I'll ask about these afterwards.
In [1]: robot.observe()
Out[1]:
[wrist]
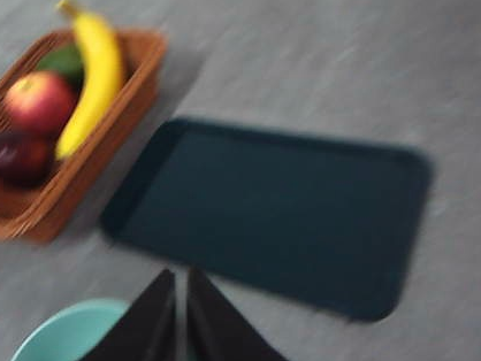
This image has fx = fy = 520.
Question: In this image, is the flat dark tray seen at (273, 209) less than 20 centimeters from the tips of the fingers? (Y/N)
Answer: N.

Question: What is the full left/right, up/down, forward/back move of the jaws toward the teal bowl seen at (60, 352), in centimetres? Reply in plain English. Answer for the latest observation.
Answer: It needs 8.7 centimeters left, 19.6 centimeters down and 20.0 centimeters forward.

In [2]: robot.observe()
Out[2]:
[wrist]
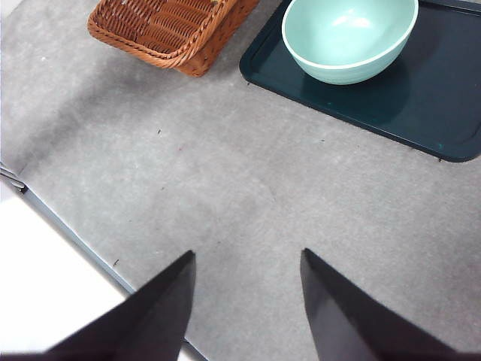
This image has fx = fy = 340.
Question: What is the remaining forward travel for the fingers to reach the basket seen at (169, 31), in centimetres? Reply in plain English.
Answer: 40.4 centimeters or so.

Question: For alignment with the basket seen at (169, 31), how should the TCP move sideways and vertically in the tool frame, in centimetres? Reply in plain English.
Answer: 10.5 centimeters left and 9.3 centimeters up, then it's aligned.

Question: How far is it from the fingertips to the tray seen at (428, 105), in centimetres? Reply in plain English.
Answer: 27.0 centimeters, roughly.

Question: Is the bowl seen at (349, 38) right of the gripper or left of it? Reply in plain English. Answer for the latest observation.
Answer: My answer: right.

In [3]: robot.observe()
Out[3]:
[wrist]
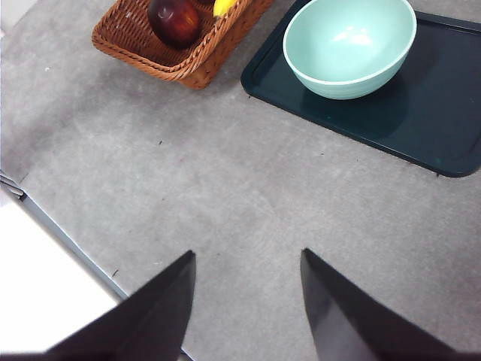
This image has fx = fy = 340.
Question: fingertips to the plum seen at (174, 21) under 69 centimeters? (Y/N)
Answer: Y.

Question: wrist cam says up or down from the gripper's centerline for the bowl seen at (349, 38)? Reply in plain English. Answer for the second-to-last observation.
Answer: Go up.

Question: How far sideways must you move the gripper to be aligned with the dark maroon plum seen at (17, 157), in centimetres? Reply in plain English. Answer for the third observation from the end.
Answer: It comes to 16.0 centimeters left.

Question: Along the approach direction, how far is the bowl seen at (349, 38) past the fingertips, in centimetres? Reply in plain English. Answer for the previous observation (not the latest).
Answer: Around 29.2 centimeters to go.

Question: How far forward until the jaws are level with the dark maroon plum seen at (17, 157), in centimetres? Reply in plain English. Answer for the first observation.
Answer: Around 38.0 centimeters to go.

